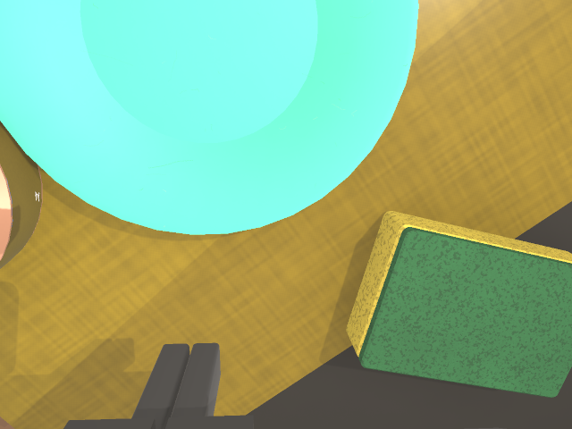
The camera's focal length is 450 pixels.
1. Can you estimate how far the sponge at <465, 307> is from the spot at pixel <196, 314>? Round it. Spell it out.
Twelve centimetres
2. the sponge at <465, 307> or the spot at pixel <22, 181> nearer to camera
The spot at pixel <22, 181>
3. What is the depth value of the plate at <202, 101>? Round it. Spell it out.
Eighteen centimetres
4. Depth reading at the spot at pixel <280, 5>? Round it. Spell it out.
Seventeen centimetres
